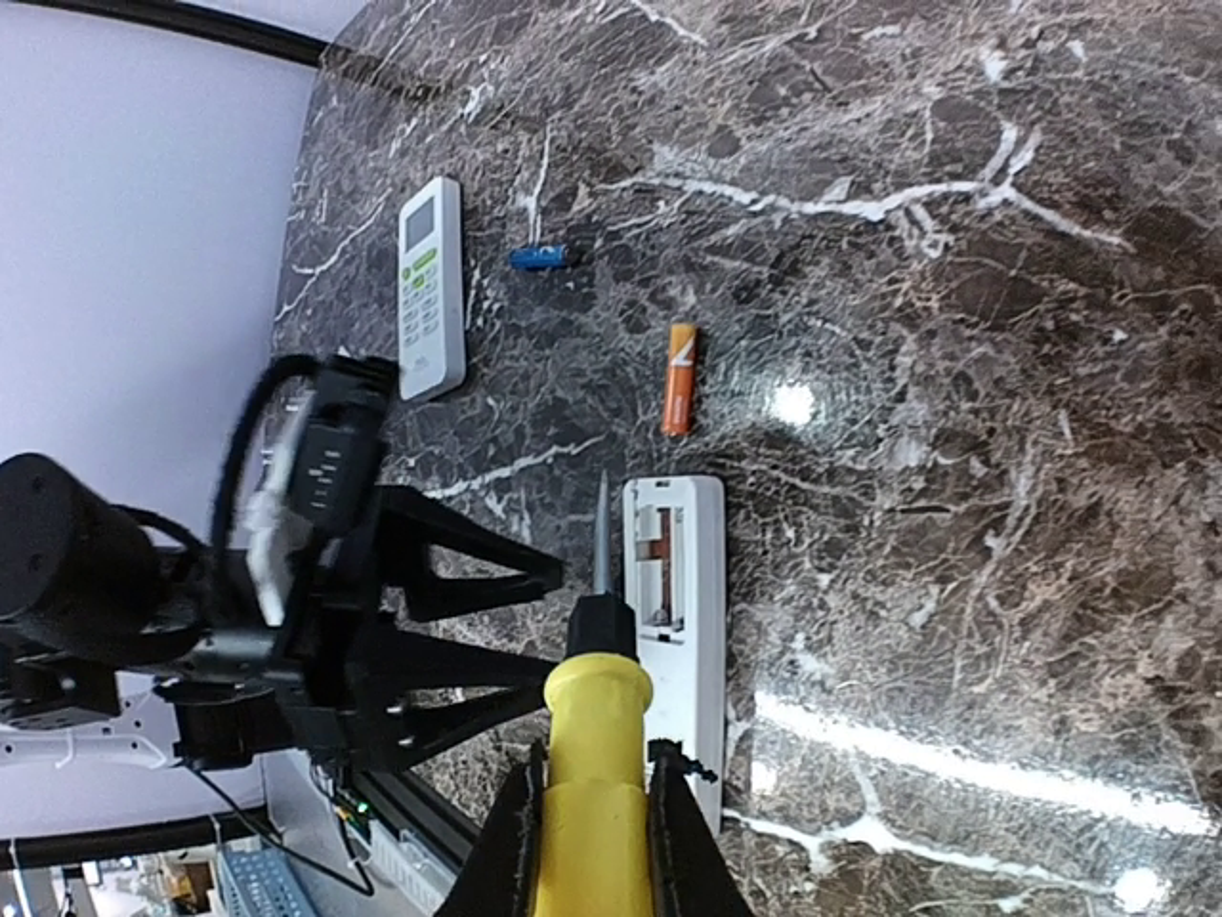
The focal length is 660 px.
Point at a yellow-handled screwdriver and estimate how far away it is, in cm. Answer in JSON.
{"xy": [600, 692], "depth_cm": 10.0}
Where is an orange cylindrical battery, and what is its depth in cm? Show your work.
Pixel: (680, 367)
Opposite edges: (675, 435), (685, 323)
Apparent size = sqrt((685 - 675)**2 + (435 - 323)**2) = 112 px
True size ~ 4.4 cm
Distance = focal length * true size / apparent size = 660 * 4.4 / 112 = 25.9 cm
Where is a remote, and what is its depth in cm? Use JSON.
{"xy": [430, 342], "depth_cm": 37.2}
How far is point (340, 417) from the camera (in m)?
0.173
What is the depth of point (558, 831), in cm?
7.2
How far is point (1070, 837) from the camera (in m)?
0.140
